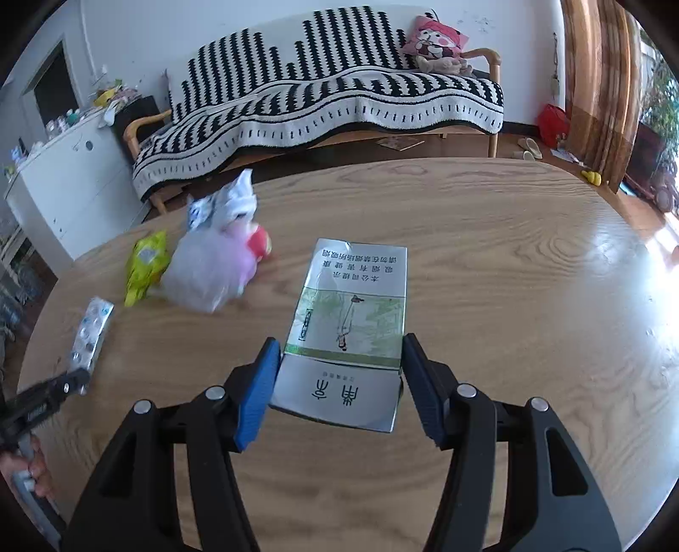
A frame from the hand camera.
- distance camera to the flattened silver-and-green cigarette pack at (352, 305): 4.8 in
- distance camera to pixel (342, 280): 5.2 in
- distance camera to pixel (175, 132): 32.9 in
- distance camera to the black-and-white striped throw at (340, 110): 30.8 in
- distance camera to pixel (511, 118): 55.5 in
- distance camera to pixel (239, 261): 7.9 in
